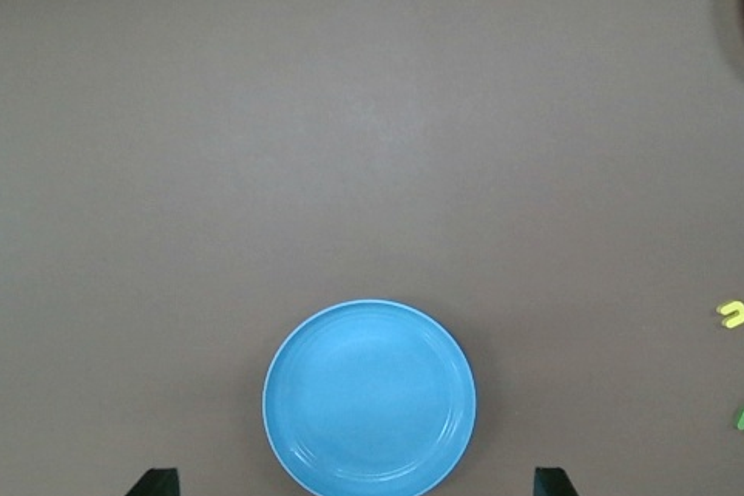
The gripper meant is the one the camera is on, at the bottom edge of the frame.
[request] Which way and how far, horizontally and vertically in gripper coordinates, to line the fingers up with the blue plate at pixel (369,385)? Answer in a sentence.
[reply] You'd move 1.6 cm left and 9.9 cm down.
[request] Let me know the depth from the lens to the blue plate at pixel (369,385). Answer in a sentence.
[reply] That's 57.3 cm.
